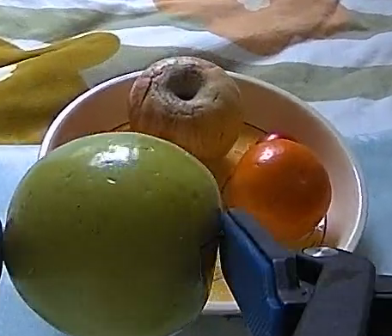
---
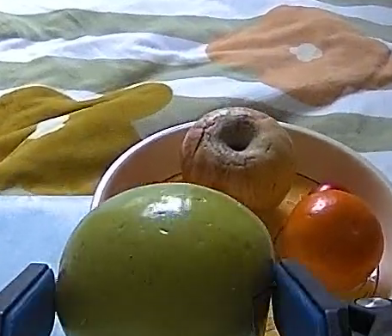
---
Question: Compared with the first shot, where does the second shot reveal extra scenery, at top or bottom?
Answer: Top

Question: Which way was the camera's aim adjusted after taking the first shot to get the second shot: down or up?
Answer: Up

